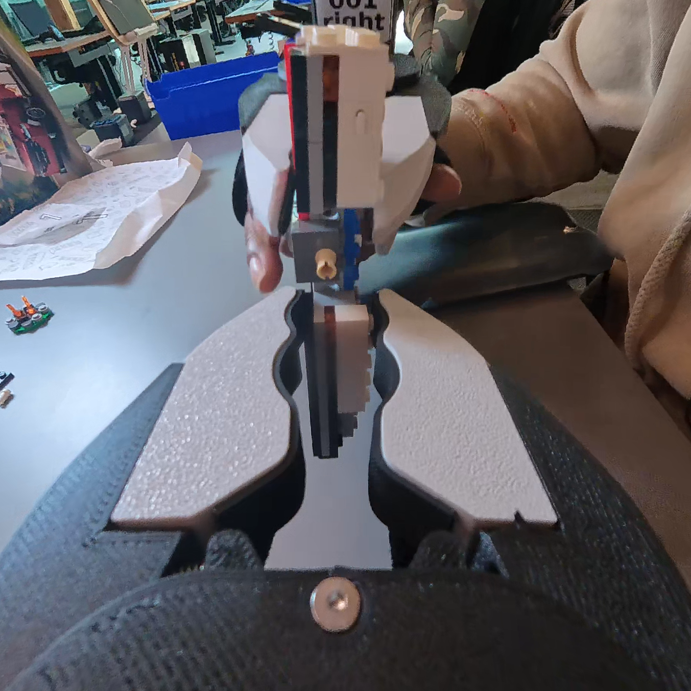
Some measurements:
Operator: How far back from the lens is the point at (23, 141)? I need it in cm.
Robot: 50.8 centimetres
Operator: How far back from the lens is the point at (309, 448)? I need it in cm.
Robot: 22.5 centimetres
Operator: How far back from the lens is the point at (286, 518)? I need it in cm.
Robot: 7.8 centimetres
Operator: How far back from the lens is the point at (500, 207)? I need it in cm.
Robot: 36.0 centimetres
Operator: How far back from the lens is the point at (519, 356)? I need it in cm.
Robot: 25.5 centimetres
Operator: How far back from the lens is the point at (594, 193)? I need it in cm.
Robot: 39.8 centimetres
